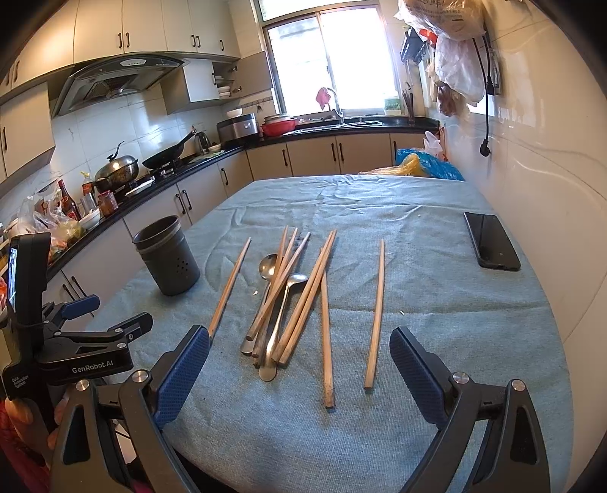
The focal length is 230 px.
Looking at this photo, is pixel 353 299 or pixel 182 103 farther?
pixel 182 103

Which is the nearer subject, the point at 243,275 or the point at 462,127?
the point at 243,275

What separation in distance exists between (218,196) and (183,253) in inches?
50.55

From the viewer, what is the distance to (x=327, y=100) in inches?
58.86

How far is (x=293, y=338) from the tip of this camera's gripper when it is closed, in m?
0.100

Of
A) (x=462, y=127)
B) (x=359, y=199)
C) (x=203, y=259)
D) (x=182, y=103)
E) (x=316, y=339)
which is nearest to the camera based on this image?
(x=316, y=339)

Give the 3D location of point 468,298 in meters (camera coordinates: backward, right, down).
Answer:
(-0.219, 0.199, 0.043)

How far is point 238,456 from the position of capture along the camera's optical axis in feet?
0.433

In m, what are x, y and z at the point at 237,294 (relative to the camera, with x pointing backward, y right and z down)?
(-0.303, -0.083, 0.044)

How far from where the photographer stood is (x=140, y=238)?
0.301 metres

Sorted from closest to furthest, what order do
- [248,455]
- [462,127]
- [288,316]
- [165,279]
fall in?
[248,455] < [288,316] < [165,279] < [462,127]

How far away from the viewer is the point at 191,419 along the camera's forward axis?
0.527 ft

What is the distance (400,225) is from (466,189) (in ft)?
0.980

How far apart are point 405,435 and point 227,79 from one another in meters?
2.631

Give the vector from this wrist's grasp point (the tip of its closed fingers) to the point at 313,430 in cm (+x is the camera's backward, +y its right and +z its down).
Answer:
(-1.8, 1.0, 9.5)

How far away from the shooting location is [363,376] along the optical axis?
0.181 metres

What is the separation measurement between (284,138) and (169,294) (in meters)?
1.533

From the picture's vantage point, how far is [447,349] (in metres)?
0.177

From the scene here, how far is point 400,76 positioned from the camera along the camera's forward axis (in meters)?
1.323

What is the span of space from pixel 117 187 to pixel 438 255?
4.605ft

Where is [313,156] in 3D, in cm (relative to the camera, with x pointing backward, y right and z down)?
(-153.9, 9.8, -75.1)

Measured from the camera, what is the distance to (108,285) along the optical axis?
0.780 meters

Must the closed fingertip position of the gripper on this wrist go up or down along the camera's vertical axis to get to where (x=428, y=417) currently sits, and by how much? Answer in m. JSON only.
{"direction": "down", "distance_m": 0.023}

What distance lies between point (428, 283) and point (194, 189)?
135.3 cm

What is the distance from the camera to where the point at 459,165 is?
2.734 feet

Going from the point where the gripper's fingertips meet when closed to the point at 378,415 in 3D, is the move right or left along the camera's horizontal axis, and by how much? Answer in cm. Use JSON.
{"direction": "right", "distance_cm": 6.1}

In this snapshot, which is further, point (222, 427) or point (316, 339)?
point (316, 339)
